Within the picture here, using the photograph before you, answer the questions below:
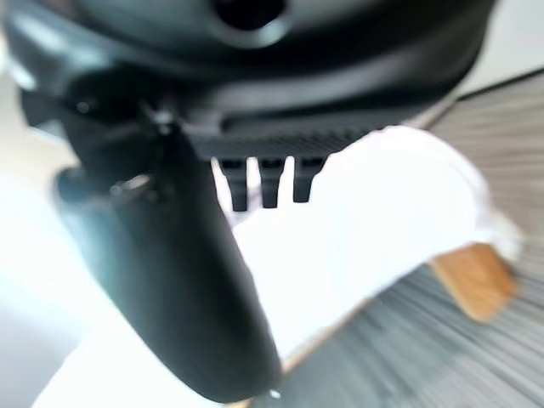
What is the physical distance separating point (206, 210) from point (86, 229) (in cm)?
2.5

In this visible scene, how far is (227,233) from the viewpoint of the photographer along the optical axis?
6.9 cm

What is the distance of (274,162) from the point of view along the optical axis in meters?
0.12

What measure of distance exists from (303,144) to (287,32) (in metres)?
0.03

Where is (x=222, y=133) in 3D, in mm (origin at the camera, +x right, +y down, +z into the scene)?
(-12, -19, 61)

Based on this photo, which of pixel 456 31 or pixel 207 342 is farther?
pixel 207 342

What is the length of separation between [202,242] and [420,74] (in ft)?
0.19

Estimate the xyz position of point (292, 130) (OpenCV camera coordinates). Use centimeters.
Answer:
(0.5, -2.0, 6.2)

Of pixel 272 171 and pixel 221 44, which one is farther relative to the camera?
pixel 272 171

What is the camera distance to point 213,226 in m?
0.07

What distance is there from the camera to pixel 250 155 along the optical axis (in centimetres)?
8.3

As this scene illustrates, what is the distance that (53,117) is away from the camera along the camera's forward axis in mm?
51

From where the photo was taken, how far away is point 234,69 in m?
0.05

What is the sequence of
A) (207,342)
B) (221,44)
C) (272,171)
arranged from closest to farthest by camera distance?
(221,44), (207,342), (272,171)

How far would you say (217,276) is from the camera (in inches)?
2.57

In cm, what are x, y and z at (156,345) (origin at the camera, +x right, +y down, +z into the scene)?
(-2.9, 3.4, 6.6)

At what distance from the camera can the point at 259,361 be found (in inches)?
3.11

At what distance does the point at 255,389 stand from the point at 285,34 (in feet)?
0.31

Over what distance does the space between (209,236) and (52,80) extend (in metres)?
0.04

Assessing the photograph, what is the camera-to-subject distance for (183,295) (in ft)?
0.21

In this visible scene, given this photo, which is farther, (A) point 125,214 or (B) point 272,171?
(B) point 272,171

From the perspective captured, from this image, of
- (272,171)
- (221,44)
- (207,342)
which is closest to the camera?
(221,44)

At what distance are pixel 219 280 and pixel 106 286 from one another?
1.01 inches
